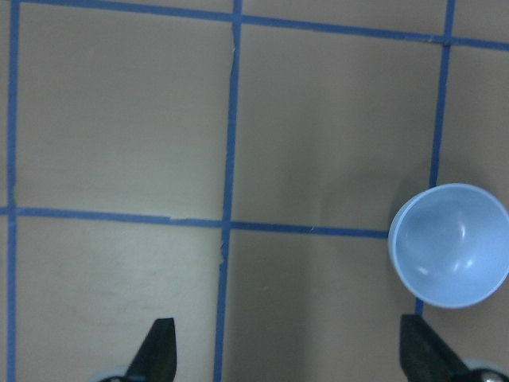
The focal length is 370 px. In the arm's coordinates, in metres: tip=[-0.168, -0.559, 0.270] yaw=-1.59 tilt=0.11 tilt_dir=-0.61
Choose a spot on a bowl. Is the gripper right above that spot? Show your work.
Bowl: at (449, 232)
Going straight down, the gripper lands at: (255, 236)
Gap right in the picture ~ 0.232 m
Gap up in the picture ~ -0.003 m
Picture right, in the arm's axes = (cos(yaw), sin(yaw)) = (cos(-1.59), sin(-1.59)) = (-0.019, -1.000)
Picture up, in the arm's axes = (-sin(yaw), cos(yaw)) = (1.000, -0.019)
Move = gap right * picture right + gap up * picture up = 0.232 * (-0.019, -1.000) + (-0.003) * (1.000, -0.019) = (-0.007, -0.232) m
Target = tip + move = (-0.168, -0.559) + (-0.007, -0.232) = (-0.175, -0.791) m
Length of the move = sqrt((-0.007)**2 + (-0.232)**2) = 0.232 m
Lined up (within 0.02 m)? 0.232 >= 0.02, so no
